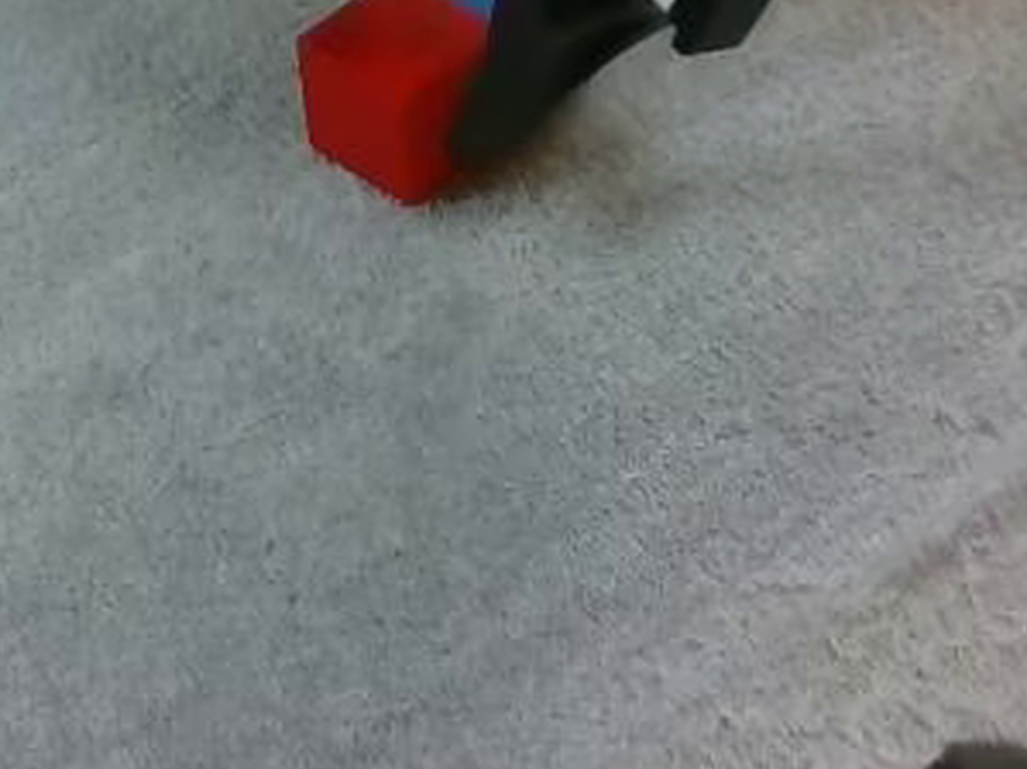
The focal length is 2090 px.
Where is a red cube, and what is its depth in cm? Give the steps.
Location: (386, 66)
Opposite edges: (309, 30), (451, 115)
Size in pixels = √((451 - 309)² + (115 - 30)²) = 165 px
Actual size ≈ 4.4 cm
Depth = focal length · actual size / size in pixels = 2090 · 4.4 / 165 = 55.7 cm
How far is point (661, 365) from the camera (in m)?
0.511
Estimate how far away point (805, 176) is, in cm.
55.1
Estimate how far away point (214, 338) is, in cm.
53.4
